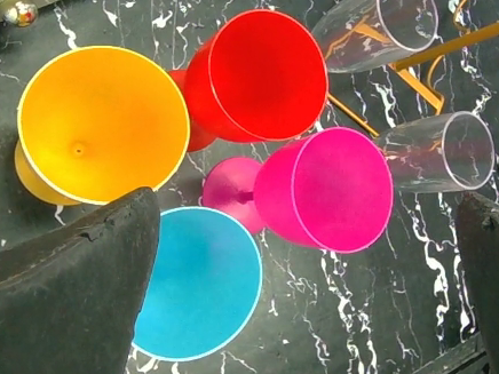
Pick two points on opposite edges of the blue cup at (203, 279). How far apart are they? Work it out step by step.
Physical span ≈ 8.0 cm
Opposite edges: (185, 360), (220, 212)
Apparent span = √((220 - 185)² + (360 - 212)²) = 152 px
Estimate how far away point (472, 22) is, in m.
0.685
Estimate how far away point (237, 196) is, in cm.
45.7
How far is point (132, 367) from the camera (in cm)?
39.7
